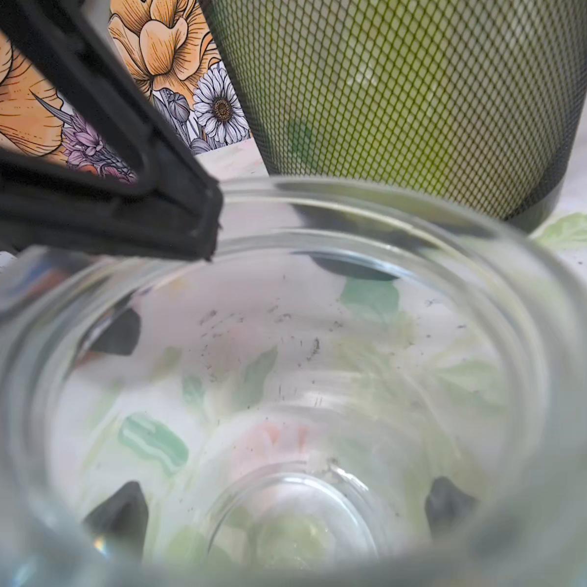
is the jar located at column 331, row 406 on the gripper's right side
Yes.

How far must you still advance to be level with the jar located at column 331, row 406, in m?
It's 0.048 m.

